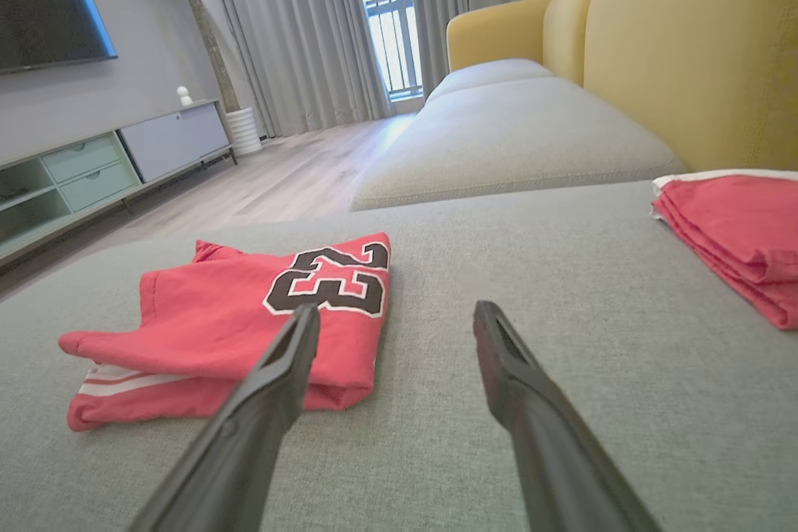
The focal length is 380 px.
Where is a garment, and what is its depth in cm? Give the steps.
Location: (236, 324)
Edges: (58, 342), (385, 315)
Size in the image = √((385 − 58)² + (342 − 315)²) = 328 px
Real size ≈ 21.5 cm
Distance from the camera = focal length × real size / size in the image = 380 × 21.5 / 328 = 24.9 cm
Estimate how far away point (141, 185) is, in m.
2.179
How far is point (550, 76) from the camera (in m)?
1.455
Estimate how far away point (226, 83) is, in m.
3.145
